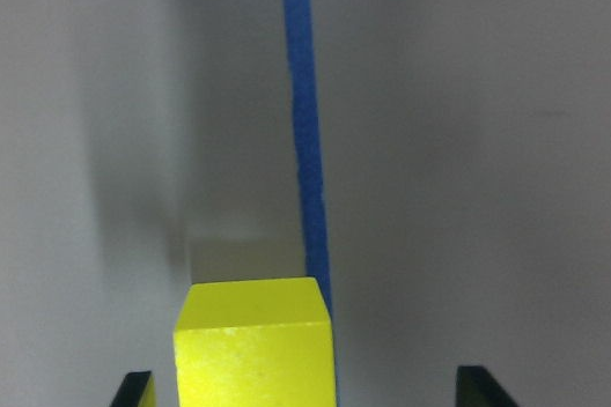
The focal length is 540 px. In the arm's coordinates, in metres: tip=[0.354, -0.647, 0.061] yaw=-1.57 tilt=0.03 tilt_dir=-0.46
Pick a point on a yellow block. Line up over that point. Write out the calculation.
Yellow block: pixel (254, 340)
Going straight down, the gripper lands at: (299, 366)
Offset right in the picture ≈ -0.014 m
Offset up in the picture ≈ 0.009 m
Picture right, in the arm's axes = (cos(yaw), sin(yaw)) = (cos(-1.57), sin(-1.57)) = (0.001, -1.000)
Picture up, in the arm's axes = (-sin(yaw), cos(yaw)) = (1.000, 0.001)
Move = offset right × picture right + offset up × picture up = -0.014 × (0.001, -1.000) + 0.009 × (1.000, 0.001) = (0.009, 0.014) m
Target = tip + move = (0.354, -0.647) + (0.009, 0.014) = (0.363, -0.633) m
Distance to move = √(0.009² + 0.014²) = 0.017 m
Lined up to begin with (within 0.02 m)? 0.017 < 0.02, so yes
